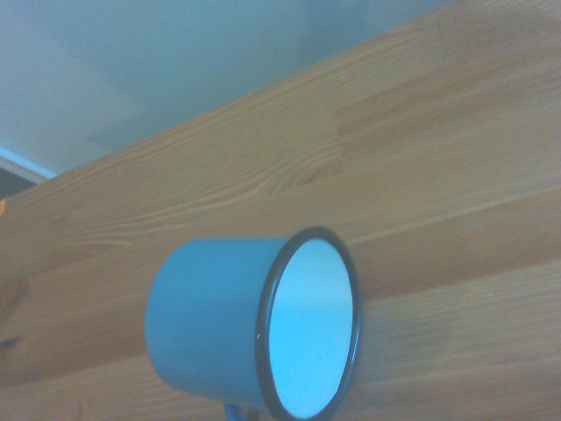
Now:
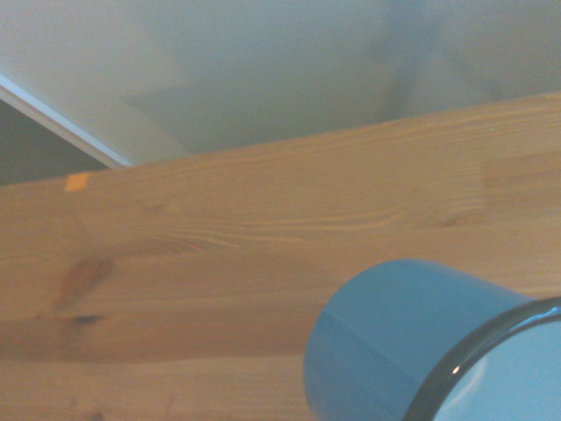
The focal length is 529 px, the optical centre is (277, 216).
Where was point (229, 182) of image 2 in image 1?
[120, 183]
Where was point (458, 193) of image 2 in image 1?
[316, 147]
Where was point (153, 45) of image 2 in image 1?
[98, 77]
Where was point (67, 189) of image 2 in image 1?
out of view
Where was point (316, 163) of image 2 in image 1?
[194, 146]
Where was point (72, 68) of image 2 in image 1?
[33, 115]
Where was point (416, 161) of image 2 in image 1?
[279, 124]
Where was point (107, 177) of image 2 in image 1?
[21, 201]
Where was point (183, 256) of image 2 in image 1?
[85, 263]
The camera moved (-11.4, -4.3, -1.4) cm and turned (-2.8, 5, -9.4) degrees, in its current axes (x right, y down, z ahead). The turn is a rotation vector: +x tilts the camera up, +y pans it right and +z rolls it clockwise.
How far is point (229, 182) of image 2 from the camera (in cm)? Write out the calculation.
Same point in image 1: (120, 183)
Lens distortion: small
With the camera's turn undone = (120, 183) rotated by (2.8, -5, 9.4) degrees = (78, 126)
Parallax in x = 78 - 229 = -151 px
Pixels from centre = 78 - 277 = -199 px
Depth = (focal length * move right - pixels from centre * move ahead) / parallax = (529 * (-11.4) - (-199) * (-1.4)) / (-151) = (-6030.6 - 278.6) / (-151) = -6309.2 / (-151) = 41.8 cm
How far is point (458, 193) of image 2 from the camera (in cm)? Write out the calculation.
Same point in image 1: (316, 147)
Lens distortion: small
With the camera's turn undone = (316, 147) rotated by (2.8, -5, 9.4) degrees = (283, 124)
Parallax in x = 283 - 458 = -175 px
Pixels from centre = 283 - 277 = 6 px
Depth = (focal length * move right - pixels from centre * move ahead) / parallax = (529 * (-11.4) - 6 * (-1.4)) / (-175) = (-6030.6 - (-8.4)) / (-175) = -6022.2 / (-175) = 34.4 cm
